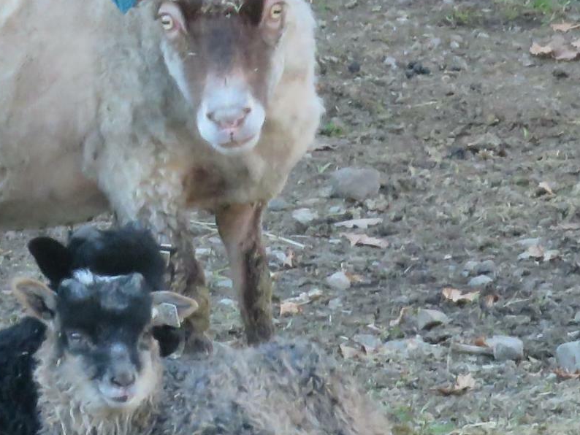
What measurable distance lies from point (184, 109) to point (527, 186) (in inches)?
335

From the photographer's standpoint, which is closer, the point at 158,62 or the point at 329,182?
the point at 158,62

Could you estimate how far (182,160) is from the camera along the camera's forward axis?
13.4 m

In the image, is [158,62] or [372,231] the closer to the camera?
[158,62]

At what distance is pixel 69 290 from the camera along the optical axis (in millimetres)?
11036

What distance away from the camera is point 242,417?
1121cm

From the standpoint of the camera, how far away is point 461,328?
1698cm

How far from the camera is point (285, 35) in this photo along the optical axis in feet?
43.8

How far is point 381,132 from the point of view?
76.4ft

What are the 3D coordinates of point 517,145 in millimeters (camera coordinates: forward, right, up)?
(22606, 1637, 517)

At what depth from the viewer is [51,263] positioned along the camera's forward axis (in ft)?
38.8

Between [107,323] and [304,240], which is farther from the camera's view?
[304,240]

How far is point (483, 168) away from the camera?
72.5 feet

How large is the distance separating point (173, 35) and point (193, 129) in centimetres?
55

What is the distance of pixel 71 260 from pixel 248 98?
1.10 meters

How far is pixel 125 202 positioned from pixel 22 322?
0.93 metres

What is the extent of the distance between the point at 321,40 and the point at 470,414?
12.0m

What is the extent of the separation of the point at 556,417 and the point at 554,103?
10.3 m

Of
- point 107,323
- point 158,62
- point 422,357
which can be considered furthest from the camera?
point 422,357

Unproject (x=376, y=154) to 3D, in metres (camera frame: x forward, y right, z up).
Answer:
(22.65, 0.62, 0.46)

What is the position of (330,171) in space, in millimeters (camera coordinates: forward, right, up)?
(22336, 288, 325)

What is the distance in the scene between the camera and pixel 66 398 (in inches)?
442

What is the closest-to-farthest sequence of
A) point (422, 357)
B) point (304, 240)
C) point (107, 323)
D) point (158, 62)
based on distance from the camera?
point (107, 323)
point (158, 62)
point (422, 357)
point (304, 240)
